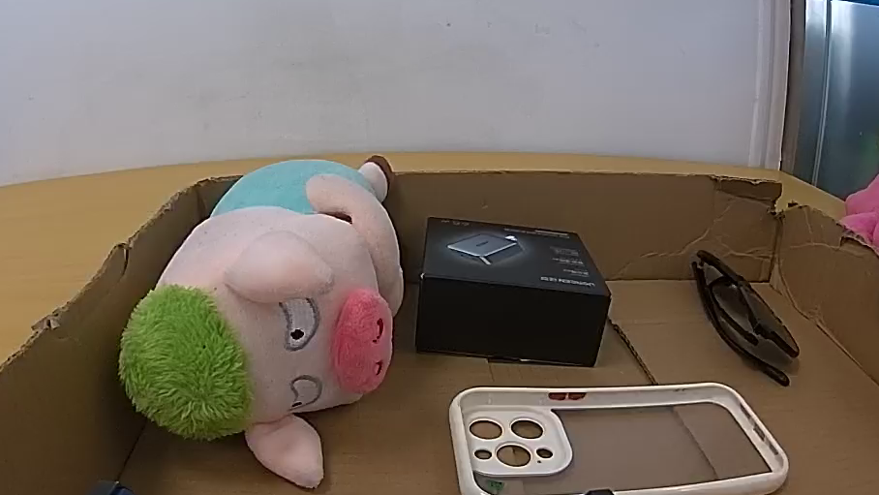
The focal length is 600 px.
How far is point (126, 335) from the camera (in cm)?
21.6
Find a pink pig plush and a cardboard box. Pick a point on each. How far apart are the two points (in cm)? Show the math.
Pink pig plush: pixel (264, 324), depth ≈ 21.5 cm
Cardboard box: pixel (512, 293), depth ≈ 29.2 cm
Offset in the image plane ≈ 11.3 cm
Depth offset = 29.2 - 21.5 = 7.7 cm
Distance = √(offset in the image plane² + depth offset²) = √(11.3² + 7.7²) = 13.7 cm
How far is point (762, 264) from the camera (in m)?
0.384
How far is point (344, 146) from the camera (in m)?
0.844
